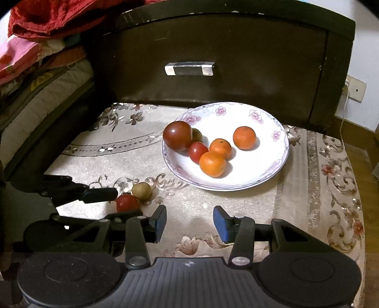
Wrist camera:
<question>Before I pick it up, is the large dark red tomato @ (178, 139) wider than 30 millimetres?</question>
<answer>yep</answer>
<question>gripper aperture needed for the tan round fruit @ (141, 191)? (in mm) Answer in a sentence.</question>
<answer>Side to side, the width of the tan round fruit @ (141, 191) is about 24 millimetres.</answer>
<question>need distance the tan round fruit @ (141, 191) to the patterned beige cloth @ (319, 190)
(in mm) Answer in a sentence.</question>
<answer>The tan round fruit @ (141, 191) and the patterned beige cloth @ (319, 190) are 241 millimetres apart.</answer>
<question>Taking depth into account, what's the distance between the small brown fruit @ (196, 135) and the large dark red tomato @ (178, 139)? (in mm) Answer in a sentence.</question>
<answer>Measured point to point, the small brown fruit @ (196, 135) and the large dark red tomato @ (178, 139) are 37 millimetres apart.</answer>
